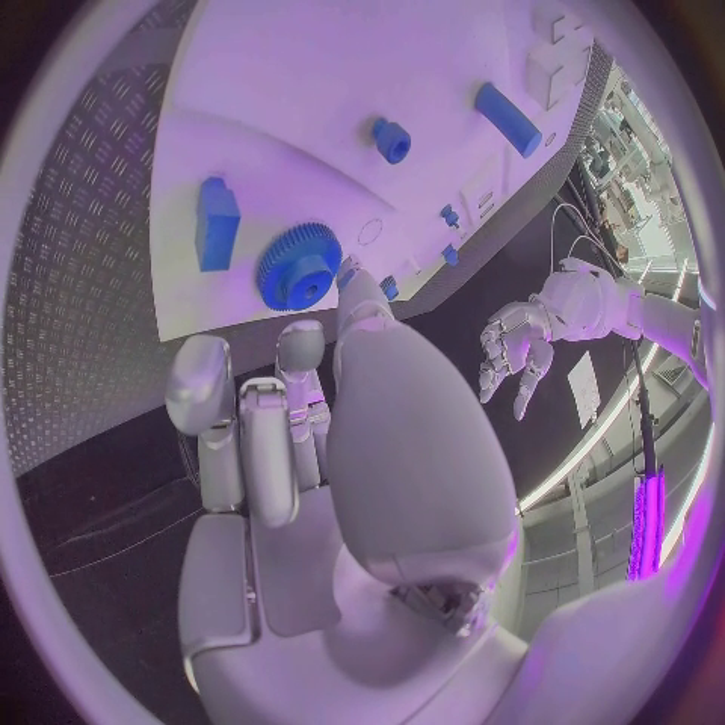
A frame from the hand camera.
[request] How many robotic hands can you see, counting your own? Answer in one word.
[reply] Two
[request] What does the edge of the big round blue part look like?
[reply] Its rim is lined with many small, evenly spaced teeth.
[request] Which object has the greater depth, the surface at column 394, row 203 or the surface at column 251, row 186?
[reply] the surface at column 394, row 203
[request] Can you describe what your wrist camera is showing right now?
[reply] I see my own pale robotic hand reaching toward a light-coloured surface that holds several blue parts in different shapes. Another robotic hand is off to the right, and a bright background with light strips and a glowing purple light is visible behind it.
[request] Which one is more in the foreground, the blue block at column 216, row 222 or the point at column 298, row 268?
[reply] the blue block
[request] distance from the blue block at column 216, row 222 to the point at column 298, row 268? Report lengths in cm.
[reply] 6.3 cm
